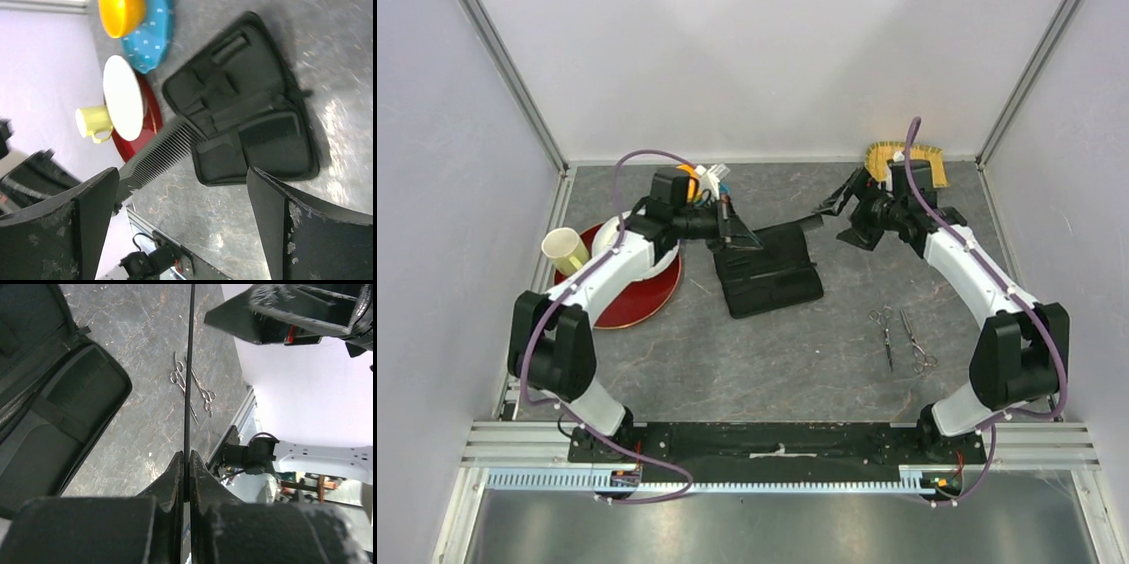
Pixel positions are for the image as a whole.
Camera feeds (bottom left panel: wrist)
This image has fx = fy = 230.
How far is the point at 68,415 from me, looking through this camera? [centimetres] Format: JSON
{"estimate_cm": 27.6}
Find the depth of the point at 292,336. [centimetres] Format: JSON
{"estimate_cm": 24.0}
Report the depth value at the open black zip case at 58,401. [centimetres] Format: JSON
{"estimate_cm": 26.7}
Depth ordering question: the point at 364,374 in front of the point at 61,356 relative to the camera? Format: JSON
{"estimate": false}
How much more depth does the point at 272,416 have than the point at 218,384? [centimetres] Format: JSON
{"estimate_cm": 25.4}
How much distance separates the camera from the point at 323,296? [centimetres] Format: JSON
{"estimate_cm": 17.1}
